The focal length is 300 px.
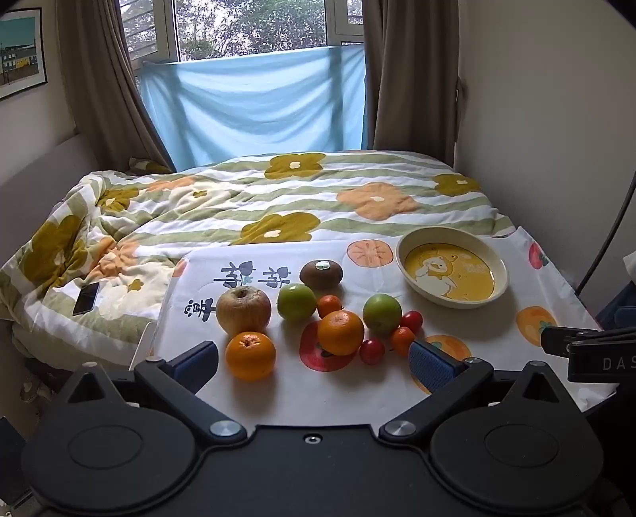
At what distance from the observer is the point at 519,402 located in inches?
2.40

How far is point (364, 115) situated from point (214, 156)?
92.0 centimetres

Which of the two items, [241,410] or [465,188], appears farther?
[465,188]

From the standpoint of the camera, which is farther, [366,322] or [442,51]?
[442,51]

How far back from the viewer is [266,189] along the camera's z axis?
1160mm

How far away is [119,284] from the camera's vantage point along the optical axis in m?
0.78

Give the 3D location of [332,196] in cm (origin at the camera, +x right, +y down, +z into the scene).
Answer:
(7.2, -29.2, 106.1)

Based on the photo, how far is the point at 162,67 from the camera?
1.22 meters

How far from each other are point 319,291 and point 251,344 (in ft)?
0.52

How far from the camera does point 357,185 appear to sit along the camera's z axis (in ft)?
3.69

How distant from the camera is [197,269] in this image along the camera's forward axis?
509mm

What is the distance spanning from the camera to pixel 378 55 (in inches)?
47.38

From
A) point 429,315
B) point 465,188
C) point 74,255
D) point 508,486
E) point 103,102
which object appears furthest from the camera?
point 103,102

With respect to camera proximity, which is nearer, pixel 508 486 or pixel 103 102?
pixel 508 486

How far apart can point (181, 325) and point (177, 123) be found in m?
1.56

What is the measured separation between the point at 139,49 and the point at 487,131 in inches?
76.69

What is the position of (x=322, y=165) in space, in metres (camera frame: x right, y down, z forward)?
(0.045, -0.492, 1.262)

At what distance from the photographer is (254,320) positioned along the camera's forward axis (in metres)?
0.36

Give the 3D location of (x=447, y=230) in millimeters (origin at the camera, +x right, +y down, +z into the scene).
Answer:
(252, -84, 511)

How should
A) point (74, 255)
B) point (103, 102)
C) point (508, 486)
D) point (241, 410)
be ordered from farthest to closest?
point (103, 102) → point (74, 255) → point (241, 410) → point (508, 486)

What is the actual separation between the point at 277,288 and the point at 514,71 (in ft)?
4.17

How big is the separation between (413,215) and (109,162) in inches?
68.45

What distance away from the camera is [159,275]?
793 millimetres
